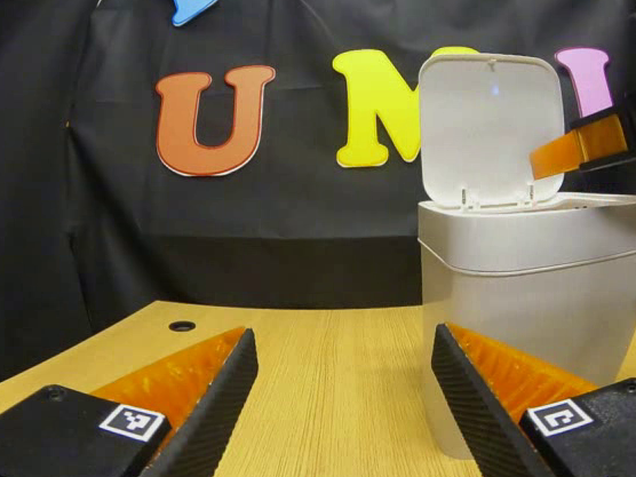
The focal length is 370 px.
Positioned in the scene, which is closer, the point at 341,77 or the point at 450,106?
the point at 450,106

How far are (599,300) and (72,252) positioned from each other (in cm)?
105.6

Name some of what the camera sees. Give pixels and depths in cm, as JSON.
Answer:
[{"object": "bin", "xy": [535, 299], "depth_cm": 22.8}]

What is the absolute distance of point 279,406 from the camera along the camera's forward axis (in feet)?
1.426

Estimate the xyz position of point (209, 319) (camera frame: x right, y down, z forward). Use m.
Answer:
(-0.232, 0.204, 0.750)

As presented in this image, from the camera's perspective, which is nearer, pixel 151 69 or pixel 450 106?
pixel 450 106

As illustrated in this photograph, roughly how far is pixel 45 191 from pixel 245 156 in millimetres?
544

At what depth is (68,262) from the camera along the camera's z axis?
0.807 metres

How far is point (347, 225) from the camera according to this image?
0.785 m

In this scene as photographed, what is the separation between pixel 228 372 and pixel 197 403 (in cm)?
2.4

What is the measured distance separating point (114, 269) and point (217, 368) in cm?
90.6

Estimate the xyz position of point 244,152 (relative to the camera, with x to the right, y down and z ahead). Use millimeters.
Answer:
(-171, -217, 802)

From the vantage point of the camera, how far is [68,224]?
80.5cm

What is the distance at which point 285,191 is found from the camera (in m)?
0.796

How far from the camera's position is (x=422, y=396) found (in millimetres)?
435

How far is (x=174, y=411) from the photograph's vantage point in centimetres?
9.3

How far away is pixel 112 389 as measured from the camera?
0.313 feet

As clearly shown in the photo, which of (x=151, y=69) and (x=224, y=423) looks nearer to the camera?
(x=224, y=423)
